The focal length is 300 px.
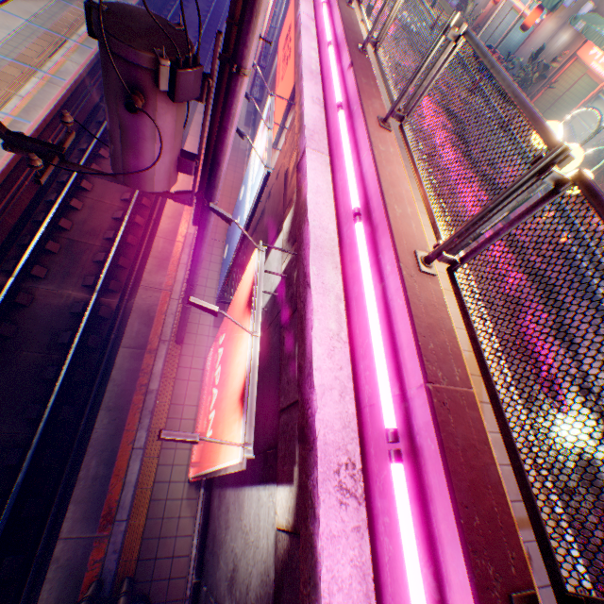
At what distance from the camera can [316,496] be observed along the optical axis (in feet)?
7.52

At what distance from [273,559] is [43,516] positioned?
22.9ft

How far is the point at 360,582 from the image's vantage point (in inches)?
82.7

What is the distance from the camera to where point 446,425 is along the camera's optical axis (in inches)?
82.7

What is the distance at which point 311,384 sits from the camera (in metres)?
2.76

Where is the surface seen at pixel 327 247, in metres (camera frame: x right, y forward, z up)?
(0.32, 3.69, 0.66)

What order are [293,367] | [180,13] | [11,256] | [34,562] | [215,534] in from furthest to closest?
[180,13]
[11,256]
[34,562]
[215,534]
[293,367]

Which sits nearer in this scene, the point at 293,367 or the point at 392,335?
the point at 392,335

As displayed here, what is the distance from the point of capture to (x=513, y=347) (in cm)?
504

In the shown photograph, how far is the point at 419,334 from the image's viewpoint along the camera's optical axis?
8.02 ft

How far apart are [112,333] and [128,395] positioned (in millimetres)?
2408

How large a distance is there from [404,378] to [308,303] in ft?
4.16

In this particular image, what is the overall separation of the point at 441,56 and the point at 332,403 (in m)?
4.25

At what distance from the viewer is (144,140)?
10.9ft

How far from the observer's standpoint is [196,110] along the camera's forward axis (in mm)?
15609

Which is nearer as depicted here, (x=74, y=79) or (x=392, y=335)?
(x=392, y=335)

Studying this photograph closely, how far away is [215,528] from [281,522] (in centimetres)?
380

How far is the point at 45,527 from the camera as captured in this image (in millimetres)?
6855

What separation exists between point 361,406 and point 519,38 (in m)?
25.9

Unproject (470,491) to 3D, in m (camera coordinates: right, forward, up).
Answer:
(1.07, 1.92, -1.20)

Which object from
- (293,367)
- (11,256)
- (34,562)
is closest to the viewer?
(293,367)

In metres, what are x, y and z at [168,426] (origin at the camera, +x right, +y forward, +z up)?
(-3.34, 7.55, -3.10)

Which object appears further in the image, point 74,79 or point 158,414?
point 74,79
